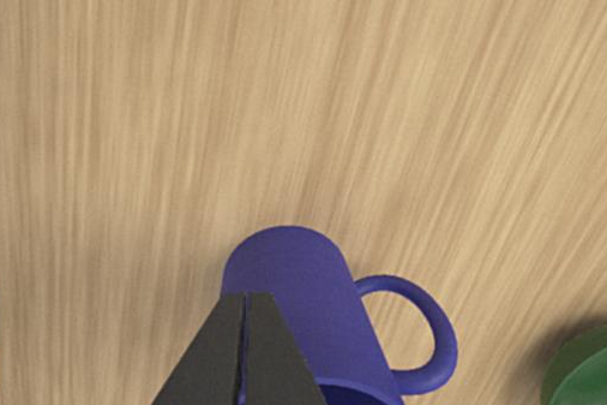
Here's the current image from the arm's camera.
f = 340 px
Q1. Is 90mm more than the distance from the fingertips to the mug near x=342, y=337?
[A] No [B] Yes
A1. [B]

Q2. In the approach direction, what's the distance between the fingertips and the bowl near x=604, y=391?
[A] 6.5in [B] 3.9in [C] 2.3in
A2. [B]

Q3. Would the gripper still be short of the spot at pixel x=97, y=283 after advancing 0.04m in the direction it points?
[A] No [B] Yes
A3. [B]

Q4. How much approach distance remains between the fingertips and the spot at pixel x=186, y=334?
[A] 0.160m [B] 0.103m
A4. [B]

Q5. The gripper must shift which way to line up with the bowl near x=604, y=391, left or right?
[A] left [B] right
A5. [B]

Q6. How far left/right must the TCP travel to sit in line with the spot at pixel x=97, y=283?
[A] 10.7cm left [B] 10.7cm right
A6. [A]

